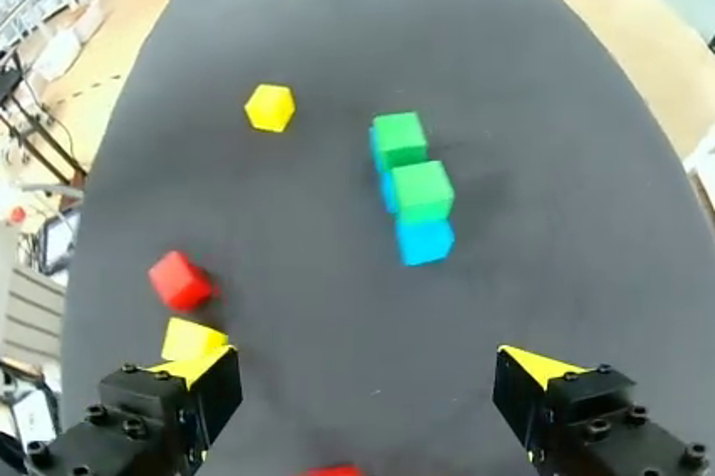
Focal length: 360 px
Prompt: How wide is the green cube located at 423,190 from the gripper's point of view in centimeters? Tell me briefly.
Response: The green cube located at 423,190: about 3.4 centimeters.

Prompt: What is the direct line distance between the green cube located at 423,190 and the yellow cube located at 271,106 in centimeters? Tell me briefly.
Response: Roughly 16.6 centimeters in a straight line.

